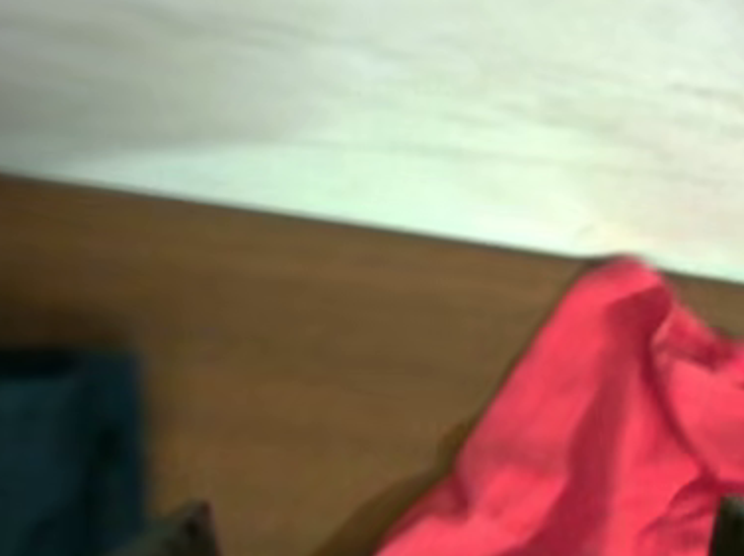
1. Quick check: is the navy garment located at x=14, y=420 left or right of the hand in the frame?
left
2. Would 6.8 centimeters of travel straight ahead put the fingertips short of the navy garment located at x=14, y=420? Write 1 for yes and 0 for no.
1
